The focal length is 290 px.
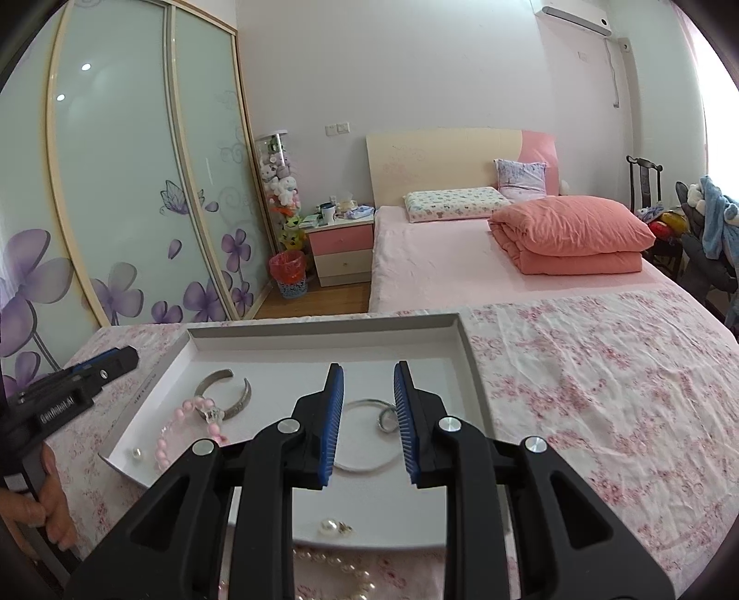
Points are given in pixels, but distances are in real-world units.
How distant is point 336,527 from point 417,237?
4.709ft

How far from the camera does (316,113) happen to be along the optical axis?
1.78 metres

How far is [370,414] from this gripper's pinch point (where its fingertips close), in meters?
0.11

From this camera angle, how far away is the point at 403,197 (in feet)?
6.47

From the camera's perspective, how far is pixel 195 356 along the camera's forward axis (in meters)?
0.32

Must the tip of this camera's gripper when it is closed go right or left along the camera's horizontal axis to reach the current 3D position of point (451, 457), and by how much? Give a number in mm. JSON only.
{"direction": "right", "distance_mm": 21}

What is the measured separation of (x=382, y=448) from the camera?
0.19 m

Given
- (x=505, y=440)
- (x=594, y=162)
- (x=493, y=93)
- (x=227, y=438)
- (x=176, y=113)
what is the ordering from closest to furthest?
(x=505, y=440) < (x=227, y=438) < (x=176, y=113) < (x=493, y=93) < (x=594, y=162)

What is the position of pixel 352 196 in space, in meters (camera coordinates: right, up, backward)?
(-0.128, 0.795, -2.095)

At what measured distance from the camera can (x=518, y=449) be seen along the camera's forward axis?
0.07 metres

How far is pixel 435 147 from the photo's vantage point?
5.920 ft

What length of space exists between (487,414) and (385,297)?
2.742 feet

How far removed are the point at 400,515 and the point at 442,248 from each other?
49.30 inches

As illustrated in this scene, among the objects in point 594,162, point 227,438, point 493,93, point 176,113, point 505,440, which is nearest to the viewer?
point 505,440

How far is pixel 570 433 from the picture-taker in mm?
164

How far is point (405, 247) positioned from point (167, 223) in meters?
1.20

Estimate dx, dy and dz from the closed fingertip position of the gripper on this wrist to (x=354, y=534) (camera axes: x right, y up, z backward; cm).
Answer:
(-1.0, -11.2, -0.5)

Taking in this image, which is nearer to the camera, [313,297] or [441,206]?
[441,206]

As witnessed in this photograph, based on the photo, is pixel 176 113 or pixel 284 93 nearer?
pixel 176 113

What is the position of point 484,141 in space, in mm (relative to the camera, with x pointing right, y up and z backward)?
(850, 1166, -1743)

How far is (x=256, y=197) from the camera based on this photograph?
79.64 inches

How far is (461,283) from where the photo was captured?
100.3 centimetres

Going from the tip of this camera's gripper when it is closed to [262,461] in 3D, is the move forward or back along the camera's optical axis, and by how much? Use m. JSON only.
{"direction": "back", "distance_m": 0.069}

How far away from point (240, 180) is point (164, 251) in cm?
93.4

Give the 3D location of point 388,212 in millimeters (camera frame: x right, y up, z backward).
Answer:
(136, 600, -1898)

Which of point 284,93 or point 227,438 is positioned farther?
point 284,93
